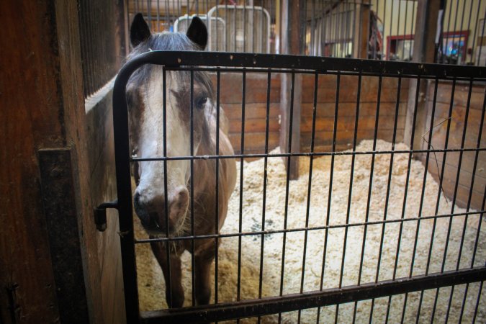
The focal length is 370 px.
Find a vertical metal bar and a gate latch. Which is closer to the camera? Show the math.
Vertical metal bar: pixel (387, 196), depth ≈ 96.4 cm
Gate latch: pixel (103, 214), depth ≈ 82.6 cm
Compare the depths: 82.6 < 96.4
Closer to the camera: gate latch
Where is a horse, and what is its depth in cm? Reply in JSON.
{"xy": [181, 147], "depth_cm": 100.4}
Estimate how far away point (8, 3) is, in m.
0.619
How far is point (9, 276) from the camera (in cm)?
68.0
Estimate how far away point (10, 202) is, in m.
0.662
